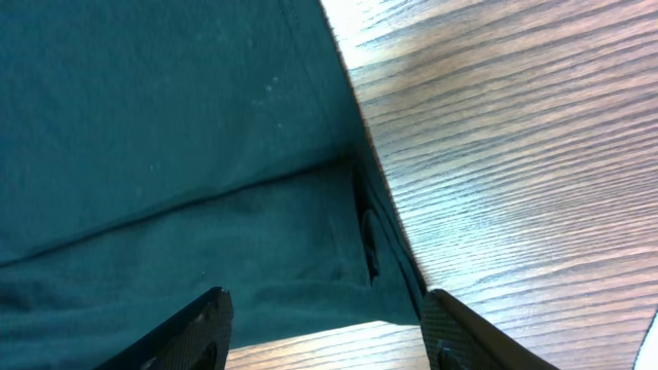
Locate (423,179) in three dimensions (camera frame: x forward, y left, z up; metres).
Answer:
(0.194, -0.056, 0.002)

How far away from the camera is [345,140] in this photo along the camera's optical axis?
191 millimetres

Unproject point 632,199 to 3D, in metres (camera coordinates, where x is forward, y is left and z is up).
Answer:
(0.180, -0.167, -0.009)

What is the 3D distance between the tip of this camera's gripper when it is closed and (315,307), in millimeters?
169

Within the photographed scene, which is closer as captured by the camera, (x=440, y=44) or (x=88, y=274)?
(x=440, y=44)

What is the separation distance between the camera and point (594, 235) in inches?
7.60

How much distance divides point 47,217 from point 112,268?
2.44 inches

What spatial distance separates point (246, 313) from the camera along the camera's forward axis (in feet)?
0.883

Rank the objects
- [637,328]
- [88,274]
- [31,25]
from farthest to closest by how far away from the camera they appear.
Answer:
[88,274], [637,328], [31,25]

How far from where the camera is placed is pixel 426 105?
0.175m

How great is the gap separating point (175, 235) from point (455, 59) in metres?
0.217

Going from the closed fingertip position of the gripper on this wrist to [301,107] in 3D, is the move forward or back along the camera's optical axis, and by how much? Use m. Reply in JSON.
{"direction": "forward", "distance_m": 0.091}

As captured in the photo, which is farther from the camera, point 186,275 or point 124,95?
point 186,275

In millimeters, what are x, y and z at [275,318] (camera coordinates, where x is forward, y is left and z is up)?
(266, 41, -108)

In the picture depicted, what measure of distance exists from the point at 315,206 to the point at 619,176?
16.8 centimetres

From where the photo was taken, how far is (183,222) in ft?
0.780

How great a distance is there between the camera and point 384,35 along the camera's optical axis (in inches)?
6.41

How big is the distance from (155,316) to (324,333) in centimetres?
14.9

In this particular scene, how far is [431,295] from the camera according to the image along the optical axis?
3.53 inches

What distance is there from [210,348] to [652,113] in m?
0.215

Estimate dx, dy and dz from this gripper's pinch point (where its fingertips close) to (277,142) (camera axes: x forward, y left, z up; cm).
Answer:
(10.3, 2.9, 5.9)

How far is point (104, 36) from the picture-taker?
0.185 metres

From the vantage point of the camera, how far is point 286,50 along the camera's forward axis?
17.3 centimetres

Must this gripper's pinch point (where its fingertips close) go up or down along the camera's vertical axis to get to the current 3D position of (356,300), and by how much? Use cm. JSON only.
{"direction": "down", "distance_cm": 5.1}

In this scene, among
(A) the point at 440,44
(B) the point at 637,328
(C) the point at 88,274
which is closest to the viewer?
(A) the point at 440,44

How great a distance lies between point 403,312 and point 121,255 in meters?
0.223
